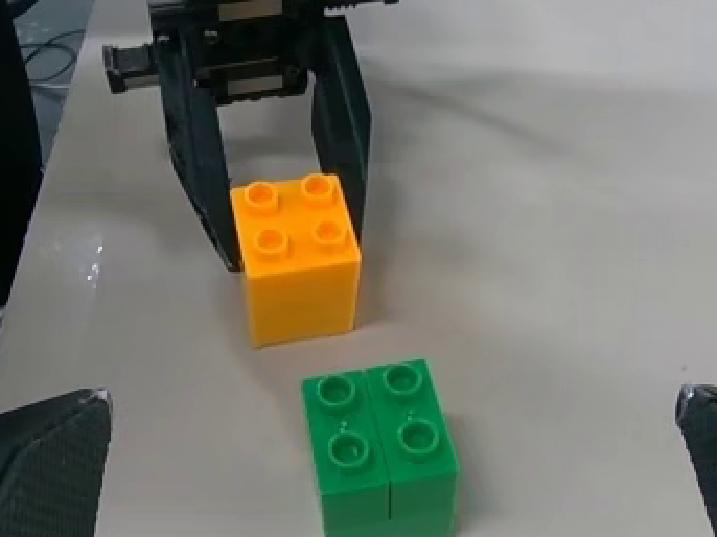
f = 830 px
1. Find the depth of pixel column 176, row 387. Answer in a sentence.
From the viewpoint of this photo, pixel column 176, row 387 is 0.227 m away.
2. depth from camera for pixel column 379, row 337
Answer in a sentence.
The z-distance from the camera to pixel column 379, row 337 is 0.237 m.
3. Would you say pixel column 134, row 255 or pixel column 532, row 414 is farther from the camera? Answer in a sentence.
Looking at pixel column 134, row 255 and pixel column 532, row 414, the one further back is pixel column 134, row 255.
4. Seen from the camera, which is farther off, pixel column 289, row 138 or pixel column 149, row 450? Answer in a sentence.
In this photo, of pixel column 289, row 138 and pixel column 149, row 450, the more distant one is pixel column 289, row 138.
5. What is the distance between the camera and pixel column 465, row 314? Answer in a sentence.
In this image, the depth of pixel column 465, row 314 is roughly 0.242 m.
